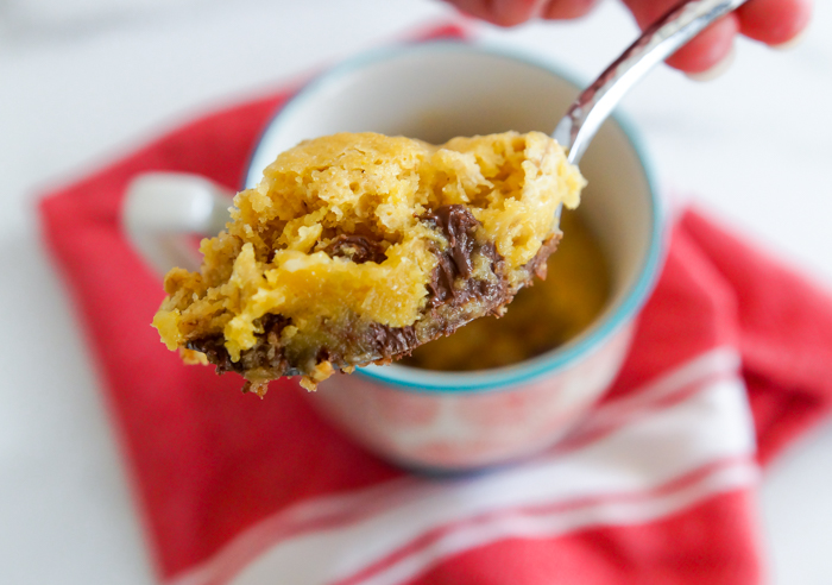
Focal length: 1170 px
Input: I'd like to know the width of the melted chocolate at (461, 260). (in centimetres)
Output: 1.0 centimetres
Input: From the camera, how far is the melted chocolate at (461, 260)? (in centimetres)
Output: 18.2 centimetres
